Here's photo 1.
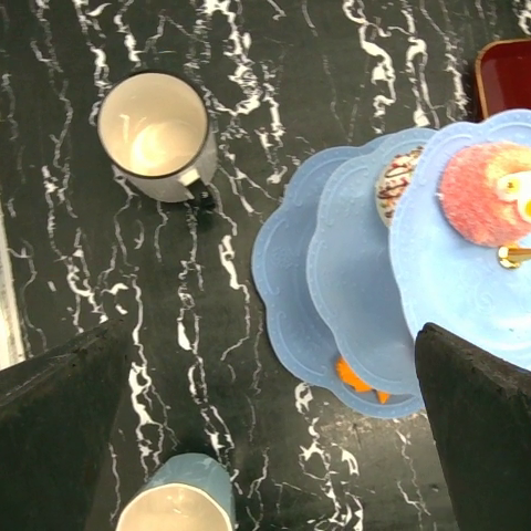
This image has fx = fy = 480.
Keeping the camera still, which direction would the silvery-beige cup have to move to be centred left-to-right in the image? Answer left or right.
right
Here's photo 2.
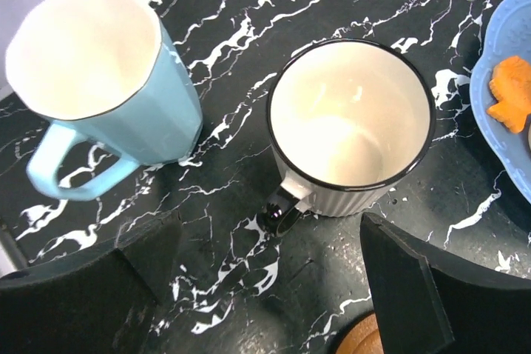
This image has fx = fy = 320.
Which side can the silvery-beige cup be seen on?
right
